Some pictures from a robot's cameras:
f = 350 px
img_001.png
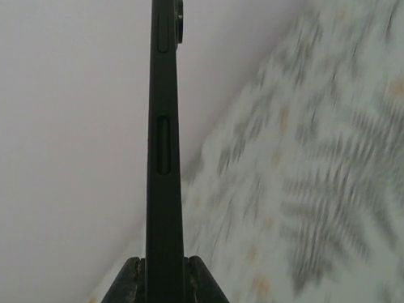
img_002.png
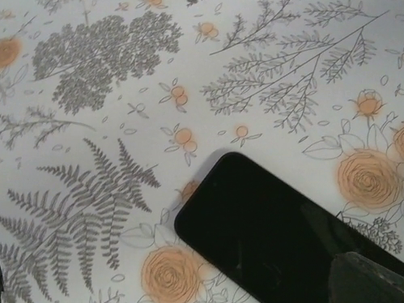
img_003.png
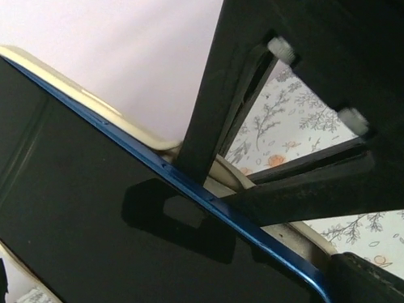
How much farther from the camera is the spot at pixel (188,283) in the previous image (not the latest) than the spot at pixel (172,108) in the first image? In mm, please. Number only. 143
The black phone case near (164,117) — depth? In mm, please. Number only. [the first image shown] 88
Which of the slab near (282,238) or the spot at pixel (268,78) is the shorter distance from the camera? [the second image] slab near (282,238)
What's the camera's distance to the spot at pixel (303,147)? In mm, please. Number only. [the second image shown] 256
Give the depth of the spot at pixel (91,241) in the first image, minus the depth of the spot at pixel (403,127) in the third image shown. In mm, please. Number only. 381
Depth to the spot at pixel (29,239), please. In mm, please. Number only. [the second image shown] 244
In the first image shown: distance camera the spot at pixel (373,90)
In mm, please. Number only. 279
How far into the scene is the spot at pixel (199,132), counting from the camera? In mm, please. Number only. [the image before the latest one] 263
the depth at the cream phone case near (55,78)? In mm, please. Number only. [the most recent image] 114
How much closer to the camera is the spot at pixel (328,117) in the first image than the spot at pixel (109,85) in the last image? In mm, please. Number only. 73
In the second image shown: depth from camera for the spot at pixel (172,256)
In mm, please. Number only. 237
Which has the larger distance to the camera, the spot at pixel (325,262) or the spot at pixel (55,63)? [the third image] spot at pixel (55,63)
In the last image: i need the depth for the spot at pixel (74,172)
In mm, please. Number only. 116
